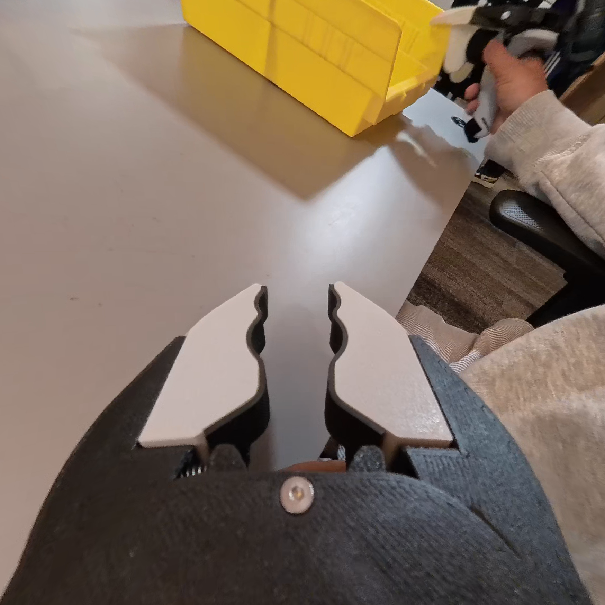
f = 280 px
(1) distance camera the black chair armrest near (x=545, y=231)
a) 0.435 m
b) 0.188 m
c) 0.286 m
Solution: c) 0.286 m
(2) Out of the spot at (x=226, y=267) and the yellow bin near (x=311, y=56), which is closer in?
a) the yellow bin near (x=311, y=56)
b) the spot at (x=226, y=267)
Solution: b) the spot at (x=226, y=267)
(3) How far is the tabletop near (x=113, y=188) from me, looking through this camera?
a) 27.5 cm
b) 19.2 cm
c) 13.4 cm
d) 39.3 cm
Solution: b) 19.2 cm
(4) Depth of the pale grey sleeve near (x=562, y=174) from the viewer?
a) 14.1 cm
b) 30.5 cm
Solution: b) 30.5 cm
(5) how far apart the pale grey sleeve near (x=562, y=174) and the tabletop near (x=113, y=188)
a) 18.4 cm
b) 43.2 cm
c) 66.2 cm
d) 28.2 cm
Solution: b) 43.2 cm
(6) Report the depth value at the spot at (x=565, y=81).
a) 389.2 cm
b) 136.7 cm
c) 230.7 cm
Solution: b) 136.7 cm
